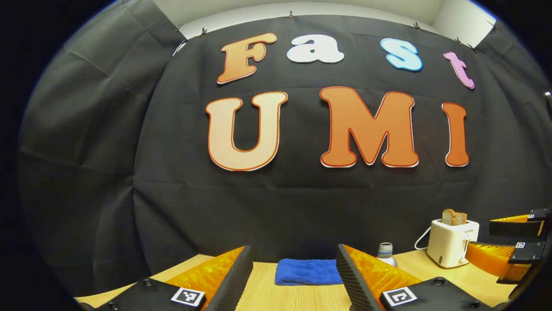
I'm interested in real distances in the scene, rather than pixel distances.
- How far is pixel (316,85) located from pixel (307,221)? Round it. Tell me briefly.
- My estimate is 56 centimetres.
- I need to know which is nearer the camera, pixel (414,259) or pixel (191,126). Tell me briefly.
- The nearer one is pixel (414,259).
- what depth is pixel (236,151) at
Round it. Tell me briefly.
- Somewhere near 66 centimetres.
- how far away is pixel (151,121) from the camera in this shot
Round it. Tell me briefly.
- The depth is 69 centimetres.
